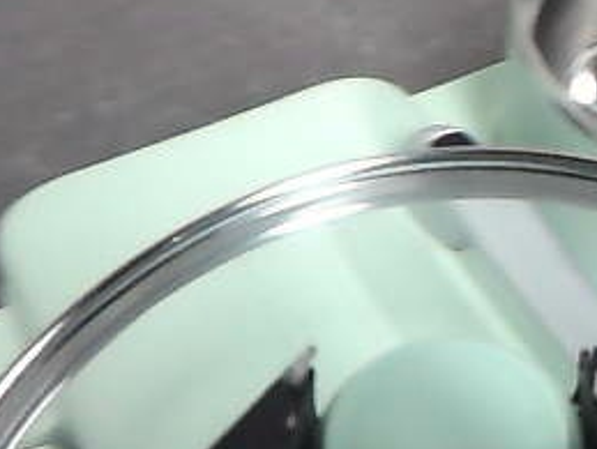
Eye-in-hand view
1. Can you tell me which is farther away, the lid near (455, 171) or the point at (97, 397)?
The more distant is the point at (97, 397).
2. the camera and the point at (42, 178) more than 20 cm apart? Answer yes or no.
Yes
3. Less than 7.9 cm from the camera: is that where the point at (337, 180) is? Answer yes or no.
No
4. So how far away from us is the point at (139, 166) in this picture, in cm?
Roughly 40 cm from the viewpoint.
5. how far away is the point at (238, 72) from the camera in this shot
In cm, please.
It's roughly 54 cm from the lens.
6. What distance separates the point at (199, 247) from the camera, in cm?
About 18 cm.
